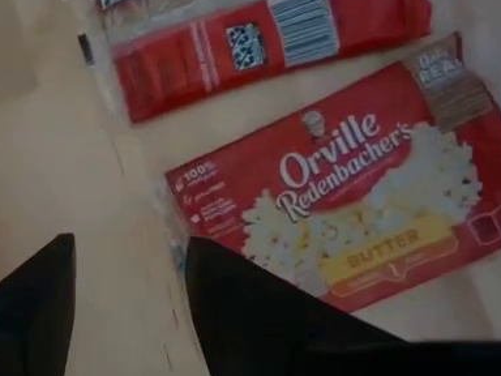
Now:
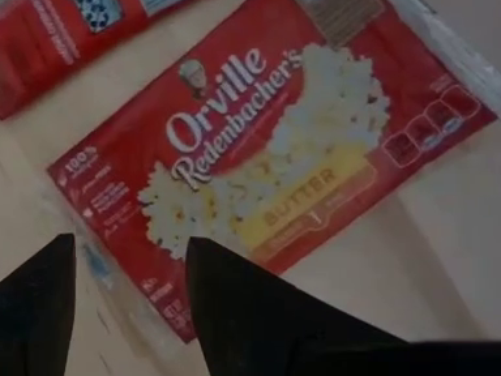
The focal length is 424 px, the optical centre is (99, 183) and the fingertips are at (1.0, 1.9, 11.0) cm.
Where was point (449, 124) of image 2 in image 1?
out of view
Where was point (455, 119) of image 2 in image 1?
out of view
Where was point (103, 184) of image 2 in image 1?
[214, 197]
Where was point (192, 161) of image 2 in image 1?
[296, 196]
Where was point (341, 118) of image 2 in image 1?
[436, 190]
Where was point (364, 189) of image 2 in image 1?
[443, 256]
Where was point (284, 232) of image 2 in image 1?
[362, 276]
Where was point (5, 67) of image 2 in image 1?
[152, 79]
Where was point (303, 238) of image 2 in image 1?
[378, 285]
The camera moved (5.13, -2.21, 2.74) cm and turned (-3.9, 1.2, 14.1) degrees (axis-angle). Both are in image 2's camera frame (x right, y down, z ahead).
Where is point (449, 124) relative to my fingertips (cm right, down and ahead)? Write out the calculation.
Same point in image 1: out of view, so can't triangulate
Depth ≈ 17.3 cm
Right of the camera ≈ 14.5 cm
Down from the camera ≈ -2.4 cm
Offset = (right, down, depth) - fingertips = (14.5, -2.4, 17.3) - (1.0, 1.9, 11.0) = (13.5, -4.3, 6.3) cm
Is that point where the fingertips would close? no
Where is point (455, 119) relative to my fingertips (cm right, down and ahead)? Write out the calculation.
Same point in image 1: out of view, so can't triangulate
Depth ≈ 17.3 cm
Right of the camera ≈ 14.8 cm
Down from the camera ≈ -2.6 cm
Offset = (right, down, depth) - fingertips = (14.8, -2.6, 17.3) - (1.0, 1.9, 11.0) = (13.8, -4.5, 6.3) cm
Is that point where the fingertips would close? no
